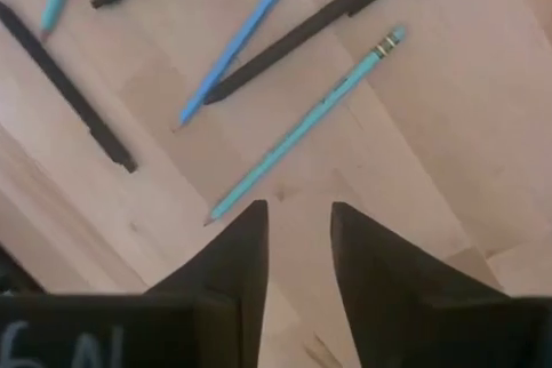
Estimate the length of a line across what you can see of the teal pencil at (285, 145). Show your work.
True span ≈ 19.1 cm
Opposite edges: (205, 225), (403, 28)
Apparent span = √((403 − 205)² + (225 − 28)²) = 279 px
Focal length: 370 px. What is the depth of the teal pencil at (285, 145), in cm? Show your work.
Distance = focal length × true span ÷ apparent span = 370 × 19.1 ÷ 279 = 25.3 cm
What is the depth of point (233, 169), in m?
0.26
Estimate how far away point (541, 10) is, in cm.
20.0
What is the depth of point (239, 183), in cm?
26.3
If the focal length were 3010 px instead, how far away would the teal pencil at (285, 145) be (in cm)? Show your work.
Distance = focal length × true span ÷ apparent span = 3010 × 19.1 ÷ 279 = 206.1 cm
